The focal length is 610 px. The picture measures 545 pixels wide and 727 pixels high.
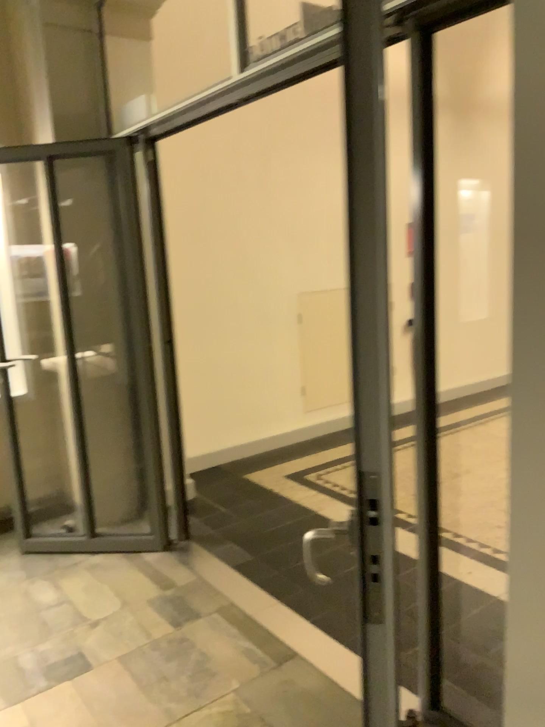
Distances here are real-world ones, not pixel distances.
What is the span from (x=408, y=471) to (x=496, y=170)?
110 cm

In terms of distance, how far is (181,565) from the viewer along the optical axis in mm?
3078

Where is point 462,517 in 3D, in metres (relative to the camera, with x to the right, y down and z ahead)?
(0.56, 0.47, 1.78)

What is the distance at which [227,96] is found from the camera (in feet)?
7.59

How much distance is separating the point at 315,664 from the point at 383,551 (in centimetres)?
140

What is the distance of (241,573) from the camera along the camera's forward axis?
2.96m

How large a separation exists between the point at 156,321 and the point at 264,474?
5.20ft

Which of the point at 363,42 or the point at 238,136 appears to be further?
the point at 238,136

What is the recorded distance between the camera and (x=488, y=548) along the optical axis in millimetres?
1684

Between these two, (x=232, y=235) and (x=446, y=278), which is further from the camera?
(x=232, y=235)

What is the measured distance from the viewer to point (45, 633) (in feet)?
8.48

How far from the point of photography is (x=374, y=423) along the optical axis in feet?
3.27

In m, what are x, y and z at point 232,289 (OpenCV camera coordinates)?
(-0.29, -0.49, 4.57)

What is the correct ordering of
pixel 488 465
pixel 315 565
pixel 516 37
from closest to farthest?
pixel 516 37, pixel 488 465, pixel 315 565

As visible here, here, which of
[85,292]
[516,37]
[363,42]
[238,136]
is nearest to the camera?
[363,42]

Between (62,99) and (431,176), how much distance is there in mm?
2731

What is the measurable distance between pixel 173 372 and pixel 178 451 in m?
0.44

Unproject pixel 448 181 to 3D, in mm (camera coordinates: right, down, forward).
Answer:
(506, -495, 1741)

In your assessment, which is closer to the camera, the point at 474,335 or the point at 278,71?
the point at 474,335

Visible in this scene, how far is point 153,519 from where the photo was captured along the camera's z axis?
3377 mm

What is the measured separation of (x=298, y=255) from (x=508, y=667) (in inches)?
154

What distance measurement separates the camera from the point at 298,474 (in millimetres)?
4219

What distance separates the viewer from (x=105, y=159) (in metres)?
3.01
